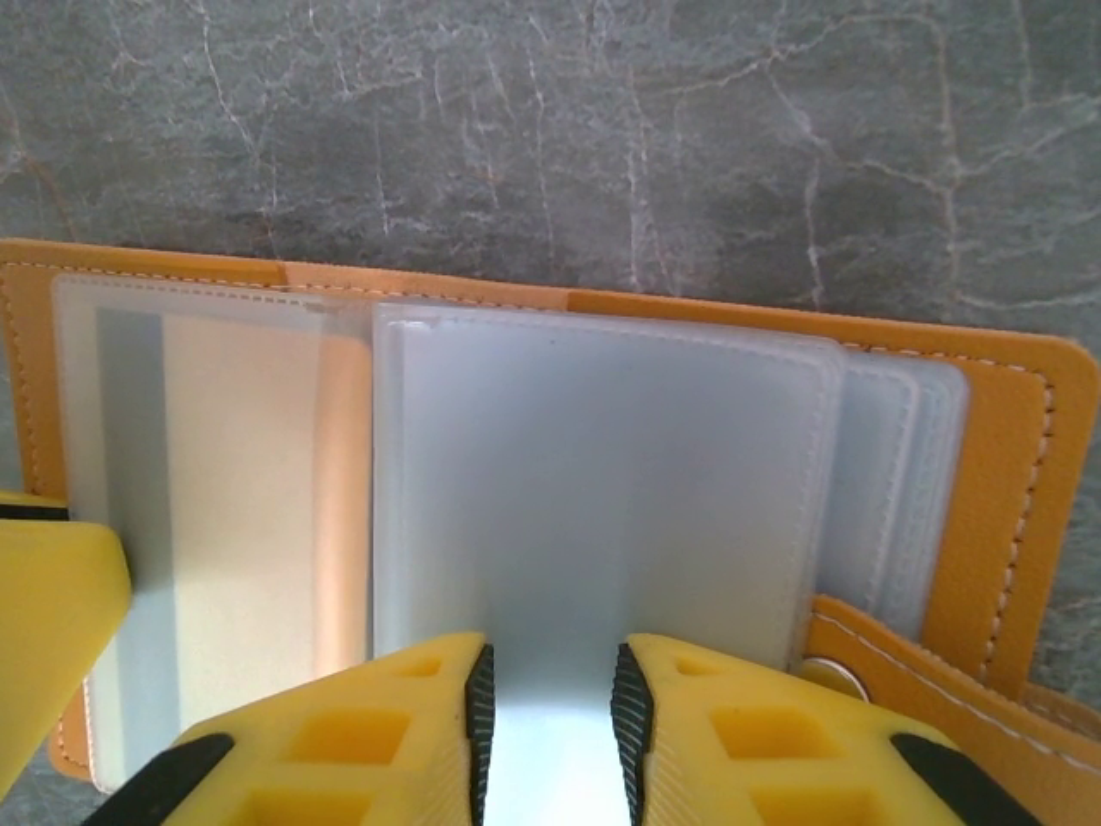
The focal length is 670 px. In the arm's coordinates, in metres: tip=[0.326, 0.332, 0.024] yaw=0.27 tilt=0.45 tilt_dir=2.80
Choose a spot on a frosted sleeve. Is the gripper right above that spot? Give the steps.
Frosted sleeve: at (602, 482)
Where the gripper would land: (560, 660)
Error right in the picture: about 0.007 m
Error up in the picture: about 0.028 m
Picture right, in the arm's axes = (cos(yaw), sin(yaw)) = (cos(0.27), sin(0.27)) = (0.964, 0.267)
Picture up, in the arm's axes = (-sin(yaw), cos(yaw)) = (-0.267, 0.964)
Move = error right * picture right + error up * picture up = 0.007 * (0.964, 0.267) + 0.028 * (-0.267, 0.964) = (-0.001, 0.029) m
Goal = tip + move = (0.326, 0.332) + (-0.001, 0.029) = (0.325, 0.361) m
Distance to move = sqrt((-0.001)^2 + 0.029^2) = 0.029 m
Lined up (within 0.02 m)? 0.029 >= 0.02, so no
